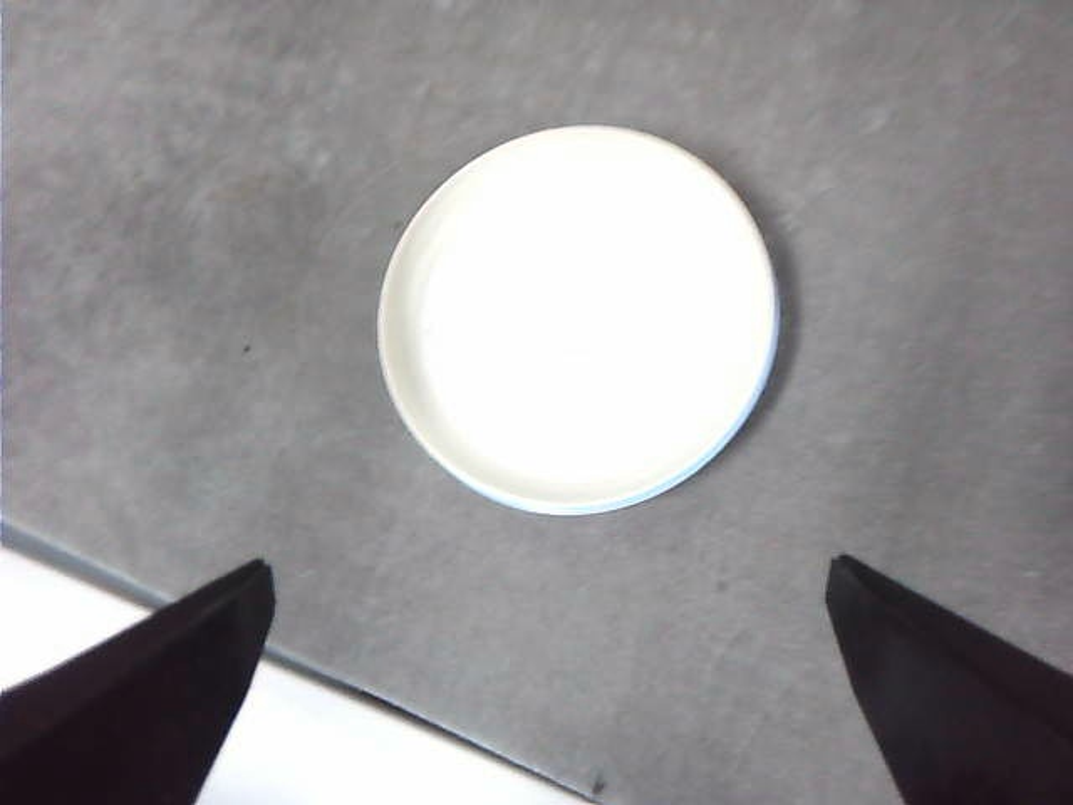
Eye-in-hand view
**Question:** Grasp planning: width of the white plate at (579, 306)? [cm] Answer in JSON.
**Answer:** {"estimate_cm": 20.3}

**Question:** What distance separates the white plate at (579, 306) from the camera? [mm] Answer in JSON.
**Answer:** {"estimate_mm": 414}

